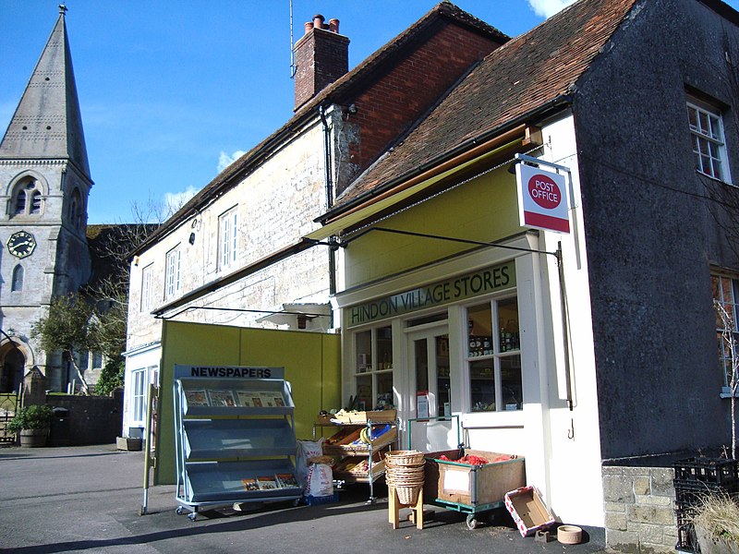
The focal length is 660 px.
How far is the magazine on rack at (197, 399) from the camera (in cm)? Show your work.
Edge pixels: (185, 398), (207, 398)
True size ≈ 29.2 cm
Apparent size = 207 − 185 = 22 px
Distance = focal length × true size / apparent size = 660 × 29.2 / 22 = 876.0 cm
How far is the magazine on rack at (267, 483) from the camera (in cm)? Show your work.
Edge pixels: (256, 483), (278, 483)
True size ≈ 28.8 cm
Apparent size = 278 − 256 = 22 px
Distance = focal length × true size / apparent size = 660 × 28.8 / 22 = 864.0 cm
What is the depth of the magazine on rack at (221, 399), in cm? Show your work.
Edge pixels: (209, 398), (234, 398)
True size ≈ 34.8 cm
Apparent size = 234 − 209 = 25 px
Distance = focal length × true size / apparent size = 660 × 34.8 / 25 = 918.7 cm
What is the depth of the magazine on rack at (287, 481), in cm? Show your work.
Edge pixels: (276, 481), (297, 480)
True size ≈ 27.6 cm
Apparent size = √((297 − 276)² + (481 − 480)²) = 21 px
Distance = focal length × true size / apparent size = 660 × 27.6 / 21 = 867.4 cm
